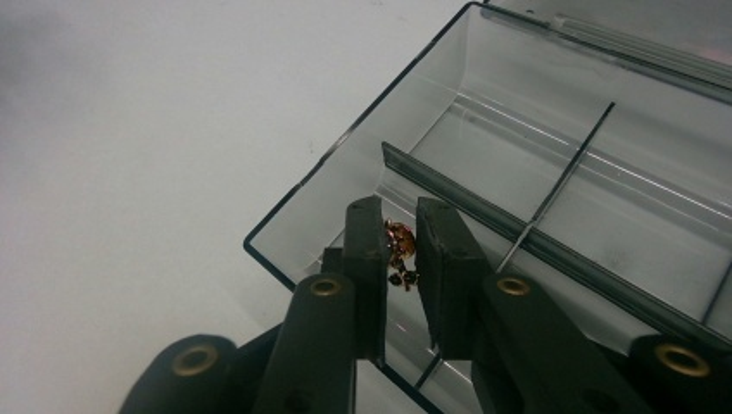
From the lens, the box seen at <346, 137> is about 12.0 centimetres away.
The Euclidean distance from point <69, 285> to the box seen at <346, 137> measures 14.7 centimetres.
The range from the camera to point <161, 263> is 16.4 centimetres.
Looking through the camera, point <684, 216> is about 13.4 centimetres away.
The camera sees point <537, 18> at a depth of 13.0 centimetres.
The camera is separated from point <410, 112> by 14.5 centimetres.
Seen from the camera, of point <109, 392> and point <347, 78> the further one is point <347, 78>.
